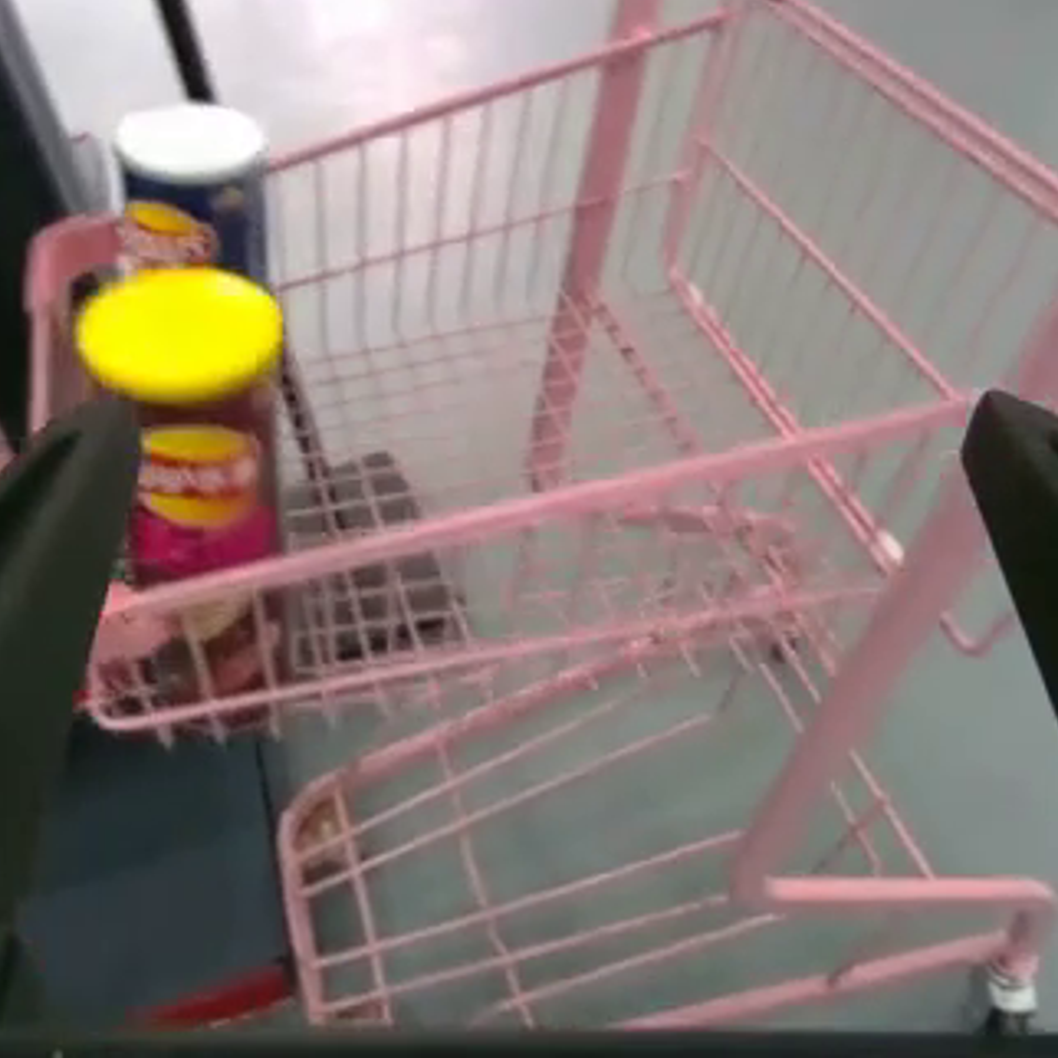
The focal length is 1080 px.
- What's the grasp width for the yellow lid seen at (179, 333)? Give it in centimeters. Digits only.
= 7
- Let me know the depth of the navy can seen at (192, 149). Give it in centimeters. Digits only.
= 48
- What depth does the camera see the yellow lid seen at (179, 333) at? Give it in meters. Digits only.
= 0.35
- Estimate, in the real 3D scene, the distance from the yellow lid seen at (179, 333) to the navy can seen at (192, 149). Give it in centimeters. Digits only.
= 16
